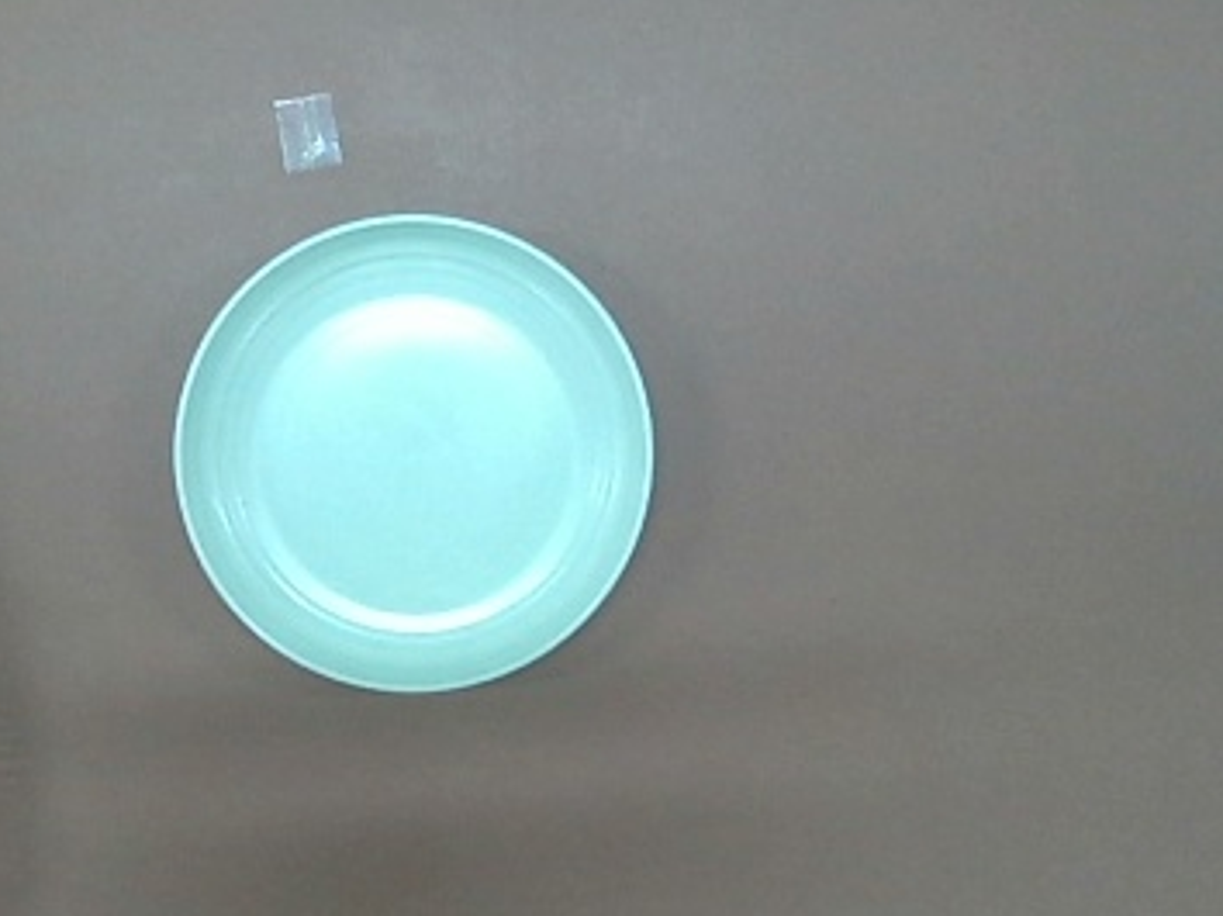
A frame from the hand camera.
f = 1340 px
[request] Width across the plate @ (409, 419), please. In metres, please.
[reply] roughly 0.197 meters
